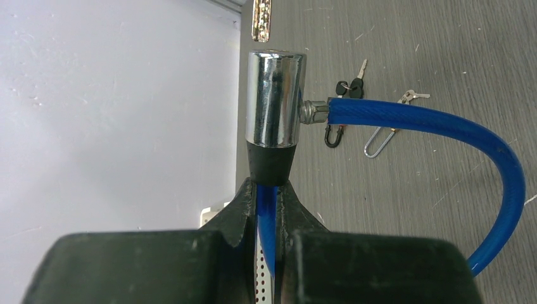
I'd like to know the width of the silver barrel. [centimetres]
2.3 cm.
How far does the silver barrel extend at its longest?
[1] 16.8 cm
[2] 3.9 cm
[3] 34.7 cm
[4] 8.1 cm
2
